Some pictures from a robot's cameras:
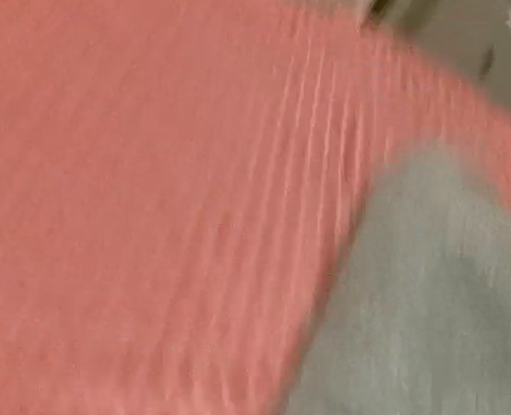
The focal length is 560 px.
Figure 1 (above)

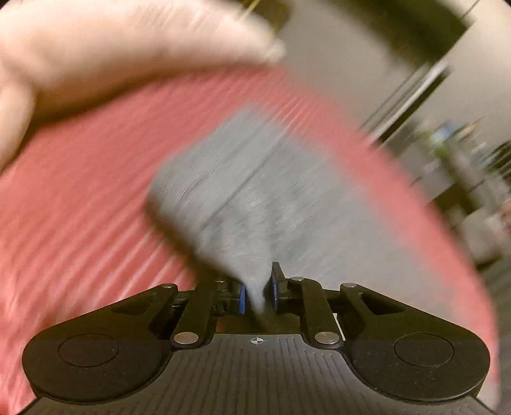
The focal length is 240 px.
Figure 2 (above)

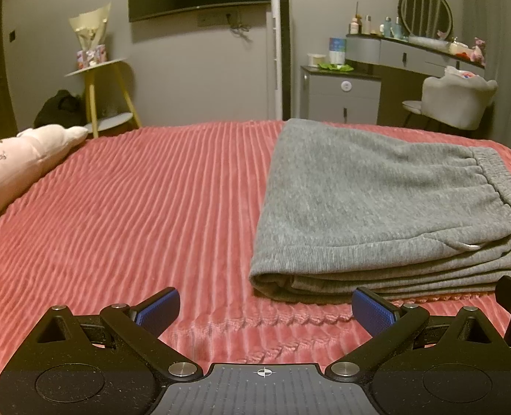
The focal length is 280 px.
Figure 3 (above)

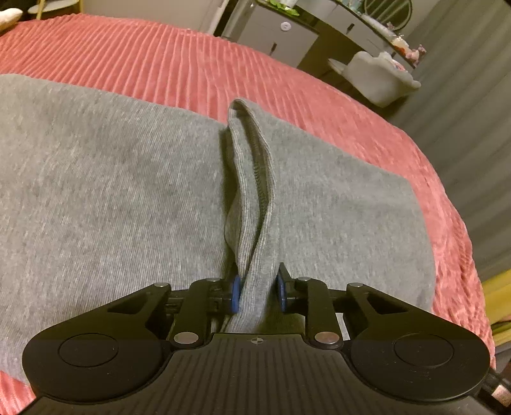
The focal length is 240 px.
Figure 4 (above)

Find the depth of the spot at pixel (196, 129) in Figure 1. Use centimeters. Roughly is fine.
37
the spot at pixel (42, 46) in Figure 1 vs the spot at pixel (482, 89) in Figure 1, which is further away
spot at pixel (482, 89) in Figure 1
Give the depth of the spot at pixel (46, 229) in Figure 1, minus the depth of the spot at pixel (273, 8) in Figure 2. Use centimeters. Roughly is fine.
-103
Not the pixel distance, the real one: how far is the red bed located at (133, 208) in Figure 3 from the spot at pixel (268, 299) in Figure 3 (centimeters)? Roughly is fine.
23
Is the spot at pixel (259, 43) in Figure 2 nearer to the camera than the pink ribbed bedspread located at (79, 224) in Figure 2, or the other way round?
pink ribbed bedspread located at (79, 224) in Figure 2
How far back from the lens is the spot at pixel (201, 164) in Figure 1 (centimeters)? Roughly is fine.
35
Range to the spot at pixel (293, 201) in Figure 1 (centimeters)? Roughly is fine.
36
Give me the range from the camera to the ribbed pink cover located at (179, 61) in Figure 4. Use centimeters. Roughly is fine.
27
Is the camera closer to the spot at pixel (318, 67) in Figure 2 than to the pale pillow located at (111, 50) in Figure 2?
no
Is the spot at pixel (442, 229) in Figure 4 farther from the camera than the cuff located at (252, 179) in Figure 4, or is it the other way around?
spot at pixel (442, 229) in Figure 4
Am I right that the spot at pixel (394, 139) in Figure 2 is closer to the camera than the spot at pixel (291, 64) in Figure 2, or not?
yes
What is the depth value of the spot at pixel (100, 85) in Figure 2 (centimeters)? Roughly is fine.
17
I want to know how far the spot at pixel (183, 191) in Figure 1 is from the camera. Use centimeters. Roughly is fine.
33
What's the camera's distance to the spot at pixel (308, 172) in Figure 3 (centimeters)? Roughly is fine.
29
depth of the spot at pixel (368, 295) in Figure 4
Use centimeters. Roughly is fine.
9
